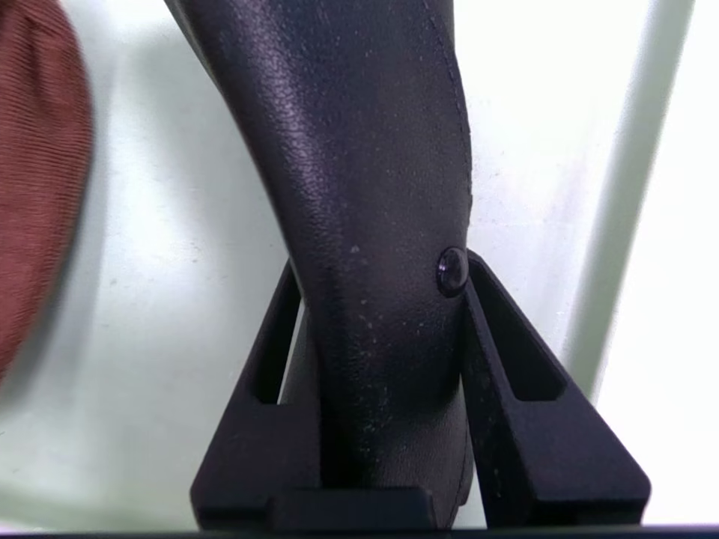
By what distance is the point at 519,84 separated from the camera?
0.141 m

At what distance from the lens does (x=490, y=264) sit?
0.479 feet

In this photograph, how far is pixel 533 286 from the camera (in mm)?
146

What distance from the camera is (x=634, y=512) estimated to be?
62 millimetres

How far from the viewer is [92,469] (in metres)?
0.157

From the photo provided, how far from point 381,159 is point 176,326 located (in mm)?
107

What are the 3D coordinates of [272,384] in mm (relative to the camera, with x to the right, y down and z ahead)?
(-15, 20, 84)

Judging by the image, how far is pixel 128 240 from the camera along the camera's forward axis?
0.149 meters

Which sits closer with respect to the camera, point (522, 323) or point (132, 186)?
point (522, 323)

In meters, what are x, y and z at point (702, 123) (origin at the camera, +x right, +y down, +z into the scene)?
(0.100, -0.042, 0.142)

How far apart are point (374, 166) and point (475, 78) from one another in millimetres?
88

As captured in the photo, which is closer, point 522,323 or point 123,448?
point 522,323

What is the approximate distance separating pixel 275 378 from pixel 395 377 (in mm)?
22

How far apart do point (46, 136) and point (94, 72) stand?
0.097ft

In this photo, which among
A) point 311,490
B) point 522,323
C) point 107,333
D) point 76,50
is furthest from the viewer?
point 107,333

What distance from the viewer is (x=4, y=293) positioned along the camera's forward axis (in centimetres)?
12.6

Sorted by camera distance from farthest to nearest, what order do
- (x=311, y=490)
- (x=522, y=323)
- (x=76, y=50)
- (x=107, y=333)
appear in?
(x=107, y=333) → (x=76, y=50) → (x=522, y=323) → (x=311, y=490)

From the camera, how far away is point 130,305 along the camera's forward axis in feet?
0.495

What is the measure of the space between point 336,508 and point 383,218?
4.0 cm

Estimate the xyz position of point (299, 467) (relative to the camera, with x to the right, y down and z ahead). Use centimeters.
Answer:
(-0.8, 2.7, 6.7)

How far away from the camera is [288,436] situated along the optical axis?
71mm

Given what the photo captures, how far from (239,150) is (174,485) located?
110mm
